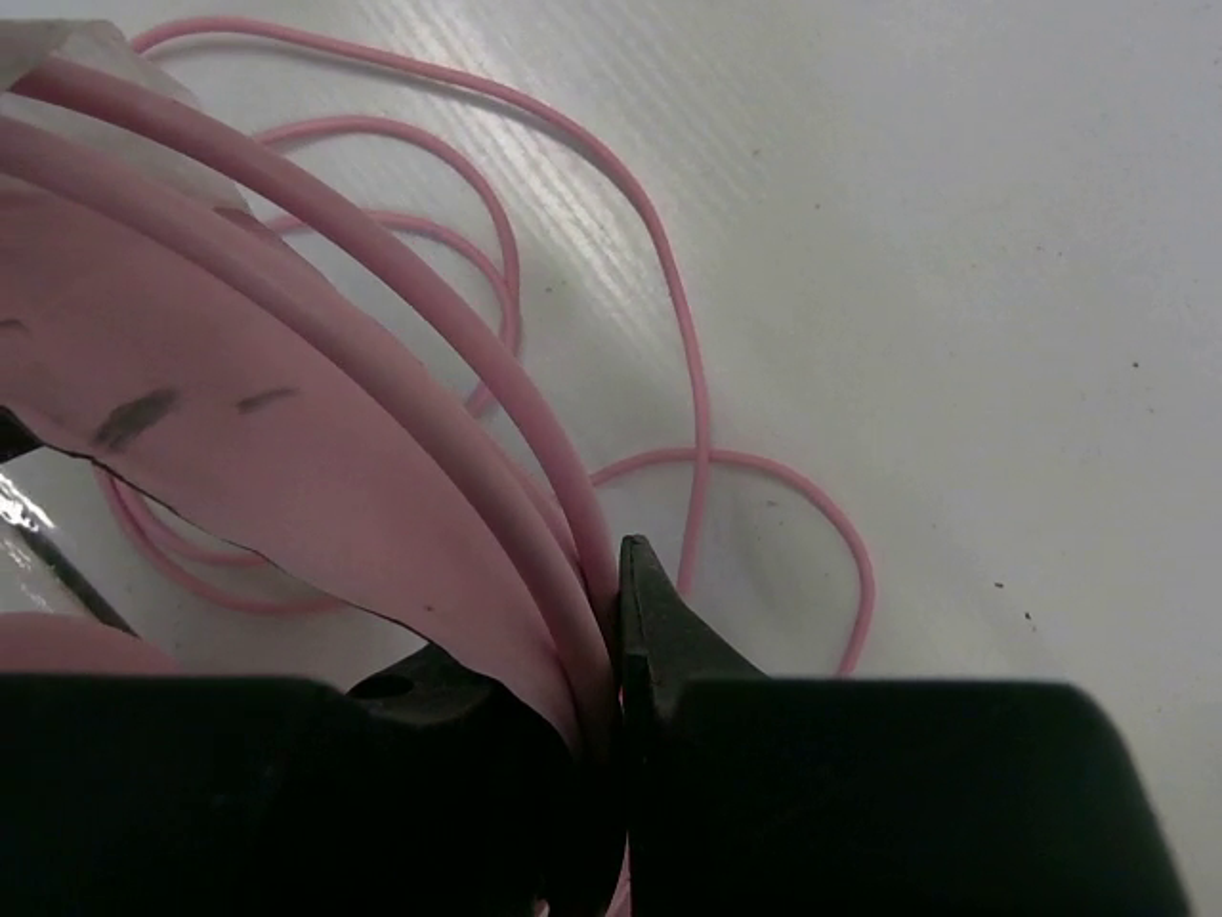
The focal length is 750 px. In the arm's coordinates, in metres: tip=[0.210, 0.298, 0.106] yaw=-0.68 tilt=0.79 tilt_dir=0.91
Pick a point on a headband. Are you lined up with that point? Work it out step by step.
Headband: pixel (327, 461)
Spot straight below the gripper: (618, 491)
Gap right in the picture ≈ -0.023 m
Gap up in the picture ≈ 0.024 m
Picture right, in the arm's axes = (cos(yaw), sin(yaw)) = (cos(-0.68), sin(-0.68)) = (0.778, -0.629)
Picture up, in the arm's axes = (-sin(yaw), cos(yaw)) = (0.629, 0.778)
Move = gap right * picture right + gap up * picture up = -0.023 * (0.778, -0.629) + 0.024 * (0.629, 0.778) = (-0.003, 0.033) m
Target = tip + move = (0.210, 0.298) + (-0.003, 0.033) = (0.207, 0.331) m
Distance to move = sqrt((-0.003)^2 + 0.033^2) = 0.033 m
Lined up (within 0.02 m)? 0.033 >= 0.02, so no
